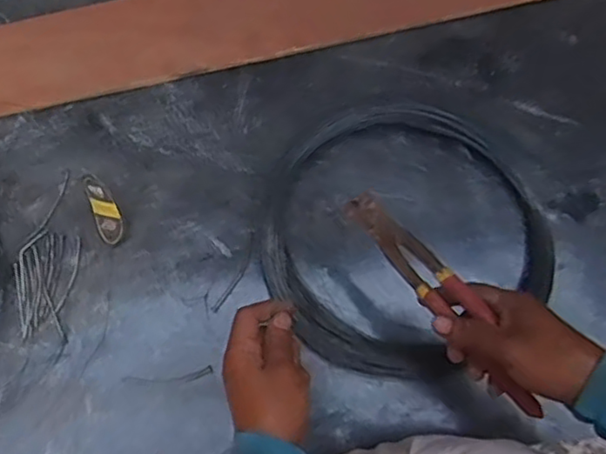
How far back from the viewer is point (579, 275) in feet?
2.388

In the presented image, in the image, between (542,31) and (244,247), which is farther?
(542,31)

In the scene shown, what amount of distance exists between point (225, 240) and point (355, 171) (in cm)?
16.4

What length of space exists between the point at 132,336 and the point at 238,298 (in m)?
0.121

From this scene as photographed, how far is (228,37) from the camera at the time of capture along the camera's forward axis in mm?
747

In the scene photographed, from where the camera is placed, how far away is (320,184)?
728 mm

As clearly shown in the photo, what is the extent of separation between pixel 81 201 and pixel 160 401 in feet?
0.786

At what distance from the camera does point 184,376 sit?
0.666 meters

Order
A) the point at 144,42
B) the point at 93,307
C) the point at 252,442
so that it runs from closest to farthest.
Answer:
the point at 252,442 → the point at 93,307 → the point at 144,42

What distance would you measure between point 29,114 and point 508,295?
1.812 ft

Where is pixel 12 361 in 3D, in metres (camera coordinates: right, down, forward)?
(-0.314, 0.148, 0.654)

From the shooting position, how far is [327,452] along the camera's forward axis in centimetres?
65.8

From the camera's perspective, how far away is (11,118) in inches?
28.36

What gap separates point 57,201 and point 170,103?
0.582ft

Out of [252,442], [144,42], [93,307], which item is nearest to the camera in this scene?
[252,442]

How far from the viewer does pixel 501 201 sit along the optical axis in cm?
73.3

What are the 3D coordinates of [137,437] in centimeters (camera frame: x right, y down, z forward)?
(-17.2, 21.8, 64.9)

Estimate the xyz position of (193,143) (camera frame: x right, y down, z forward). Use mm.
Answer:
(-128, -98, 729)

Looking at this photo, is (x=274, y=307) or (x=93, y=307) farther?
(x=93, y=307)

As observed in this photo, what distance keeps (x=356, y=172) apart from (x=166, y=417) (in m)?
0.334

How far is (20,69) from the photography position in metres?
0.728

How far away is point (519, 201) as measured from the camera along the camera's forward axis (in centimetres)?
73.2
